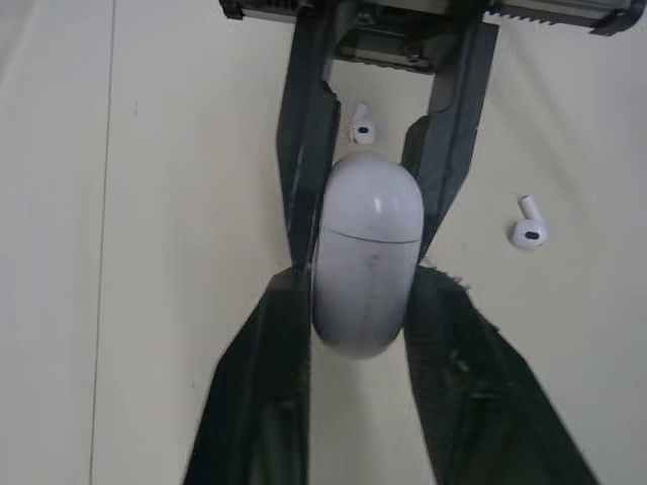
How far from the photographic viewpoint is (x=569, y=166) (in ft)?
0.737

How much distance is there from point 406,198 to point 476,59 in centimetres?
4.7

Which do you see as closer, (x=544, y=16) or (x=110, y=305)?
(x=544, y=16)

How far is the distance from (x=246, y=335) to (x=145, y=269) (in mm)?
206

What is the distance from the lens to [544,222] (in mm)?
212

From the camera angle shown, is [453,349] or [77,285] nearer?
[453,349]

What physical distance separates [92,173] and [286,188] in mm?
256

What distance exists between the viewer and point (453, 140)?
9.6 centimetres

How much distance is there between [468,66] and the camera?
0.097 meters

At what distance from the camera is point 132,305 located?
0.242m

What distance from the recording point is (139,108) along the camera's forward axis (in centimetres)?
30.4

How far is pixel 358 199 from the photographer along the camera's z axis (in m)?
0.077

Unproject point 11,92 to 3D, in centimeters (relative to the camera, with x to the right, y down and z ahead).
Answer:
(-27.4, -13.2, 34.3)

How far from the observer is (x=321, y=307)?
8.4 centimetres

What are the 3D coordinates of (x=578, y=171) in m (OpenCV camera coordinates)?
(0.144, -0.041, 0.223)

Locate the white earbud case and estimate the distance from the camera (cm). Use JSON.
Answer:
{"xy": [368, 259], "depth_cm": 7.6}

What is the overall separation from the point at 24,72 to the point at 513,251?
0.424m

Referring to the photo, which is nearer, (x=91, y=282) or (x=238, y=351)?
(x=238, y=351)
